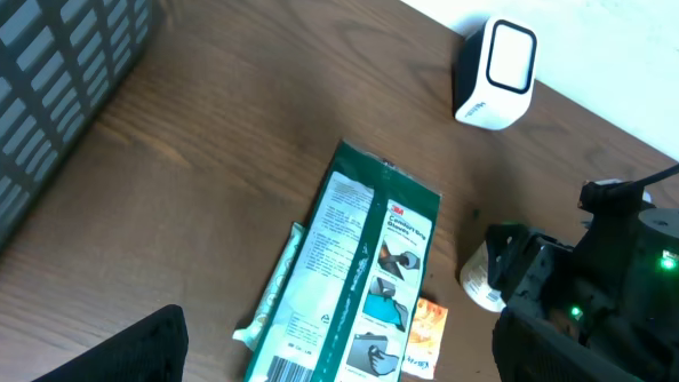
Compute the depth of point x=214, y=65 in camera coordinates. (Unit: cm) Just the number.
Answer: 40.9
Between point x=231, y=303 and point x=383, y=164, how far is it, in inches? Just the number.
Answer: 8.9
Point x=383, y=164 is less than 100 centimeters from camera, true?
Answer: yes
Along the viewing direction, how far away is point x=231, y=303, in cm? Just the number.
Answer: 34.9
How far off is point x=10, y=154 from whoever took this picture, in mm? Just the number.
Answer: 222
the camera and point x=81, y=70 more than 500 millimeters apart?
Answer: no
